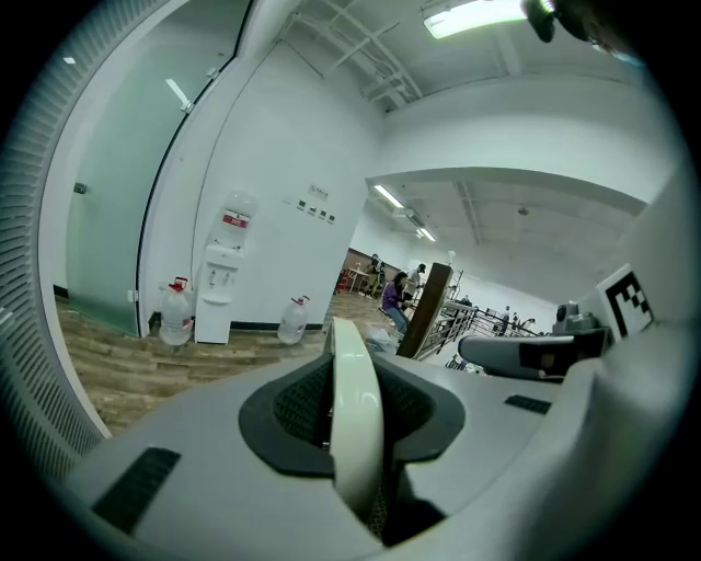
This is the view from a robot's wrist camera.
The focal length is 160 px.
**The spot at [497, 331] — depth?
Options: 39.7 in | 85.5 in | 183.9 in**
183.9 in

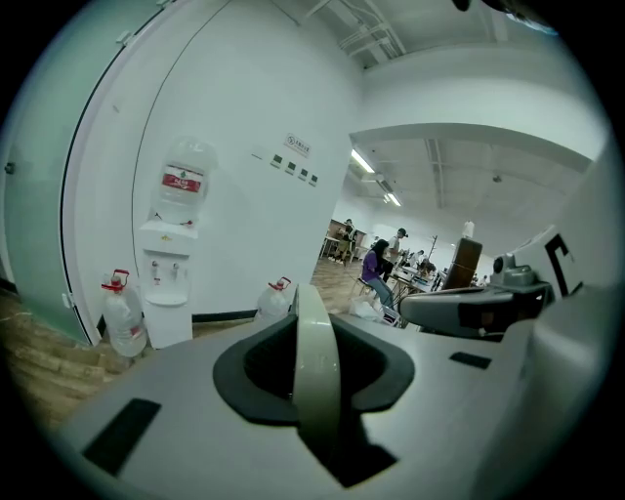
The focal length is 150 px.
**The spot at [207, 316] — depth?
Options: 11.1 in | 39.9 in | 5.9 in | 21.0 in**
39.9 in

